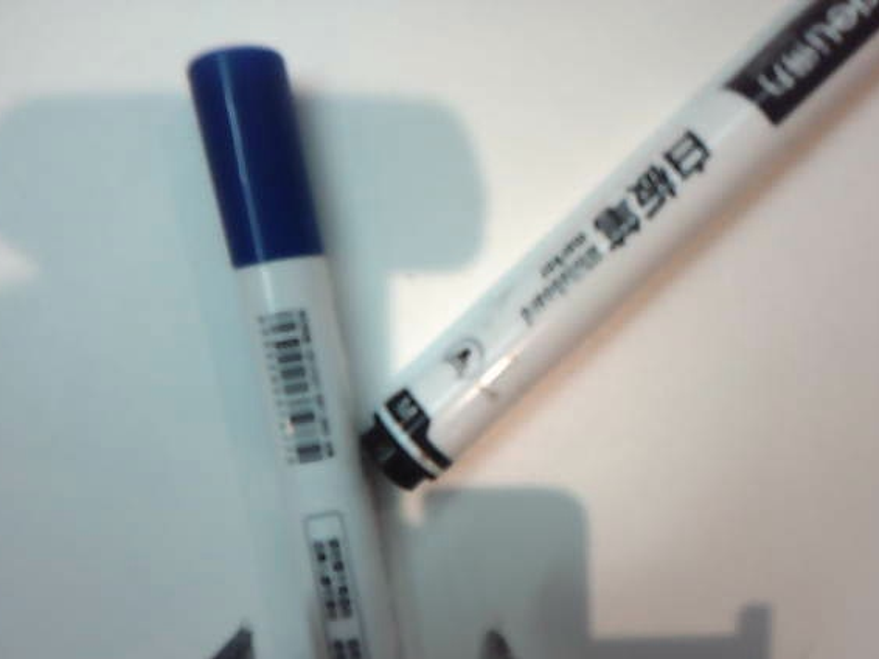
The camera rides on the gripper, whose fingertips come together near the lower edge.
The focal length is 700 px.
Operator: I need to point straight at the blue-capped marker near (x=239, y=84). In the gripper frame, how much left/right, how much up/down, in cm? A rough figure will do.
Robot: Left by 2 cm, up by 7 cm.
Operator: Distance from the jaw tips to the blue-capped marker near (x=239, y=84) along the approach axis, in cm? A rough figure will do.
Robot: Around 5 cm.
